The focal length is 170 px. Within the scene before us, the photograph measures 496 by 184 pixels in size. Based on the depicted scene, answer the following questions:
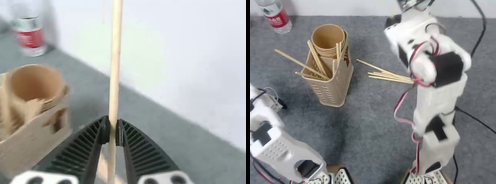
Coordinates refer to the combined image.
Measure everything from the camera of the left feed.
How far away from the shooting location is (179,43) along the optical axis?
377 millimetres

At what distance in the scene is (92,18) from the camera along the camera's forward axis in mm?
427

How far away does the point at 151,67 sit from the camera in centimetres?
45.0

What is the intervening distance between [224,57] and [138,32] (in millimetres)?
186

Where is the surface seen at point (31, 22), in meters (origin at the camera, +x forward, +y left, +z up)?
(0.429, 0.219, 0.167)

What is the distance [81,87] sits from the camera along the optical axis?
47.8cm

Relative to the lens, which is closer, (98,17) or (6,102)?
(6,102)

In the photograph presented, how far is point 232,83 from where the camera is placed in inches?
15.02

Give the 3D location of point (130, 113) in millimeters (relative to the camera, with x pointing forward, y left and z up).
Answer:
(459, -24, -60)

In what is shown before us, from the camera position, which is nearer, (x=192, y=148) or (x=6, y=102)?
(x=6, y=102)

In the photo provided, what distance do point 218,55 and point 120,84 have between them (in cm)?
25.8

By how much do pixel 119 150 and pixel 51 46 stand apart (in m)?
0.383

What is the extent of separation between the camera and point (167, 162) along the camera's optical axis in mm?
86

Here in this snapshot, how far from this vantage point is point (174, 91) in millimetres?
469

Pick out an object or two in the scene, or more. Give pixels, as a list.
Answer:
- single chopstick (115,57)

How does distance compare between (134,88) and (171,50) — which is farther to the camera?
(134,88)

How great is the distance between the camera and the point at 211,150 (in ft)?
1.446

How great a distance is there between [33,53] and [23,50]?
0.101ft
